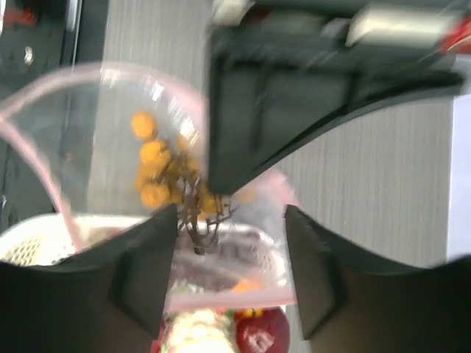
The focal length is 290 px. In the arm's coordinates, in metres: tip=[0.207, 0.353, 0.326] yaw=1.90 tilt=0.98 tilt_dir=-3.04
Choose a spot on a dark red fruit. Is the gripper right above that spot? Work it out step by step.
Dark red fruit: pixel (263, 334)
Spot straight below the gripper: (222, 209)
Gap right in the image ≈ 0.096 m
Gap up in the image ≈ -0.154 m
Image right, in the arm's axes = (cos(yaw), sin(yaw)) = (cos(1.90), sin(1.90)) = (-0.323, 0.946)
Image up, in the arm's axes = (-sin(yaw), cos(yaw)) = (-0.946, -0.323)
Move = gap right × image right + gap up × image up = 0.096 × (-0.323, 0.946) + (-0.154) × (-0.946, -0.323) = (0.115, 0.141) m
Goal = tip + move = (0.207, 0.353) + (0.115, 0.141) = (0.322, 0.494) m
Length of the move = √(0.115² + 0.141²) = 0.182 m
Lined up (within 0.02 m)? 0.182 ≥ 0.02, so no
